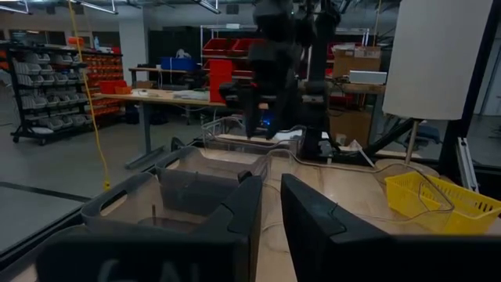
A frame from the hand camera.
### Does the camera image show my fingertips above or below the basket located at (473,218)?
above

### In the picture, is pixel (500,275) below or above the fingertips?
below

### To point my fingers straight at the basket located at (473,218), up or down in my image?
down

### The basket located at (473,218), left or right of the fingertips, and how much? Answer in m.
0.332 to the right

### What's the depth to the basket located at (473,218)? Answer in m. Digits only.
0.388

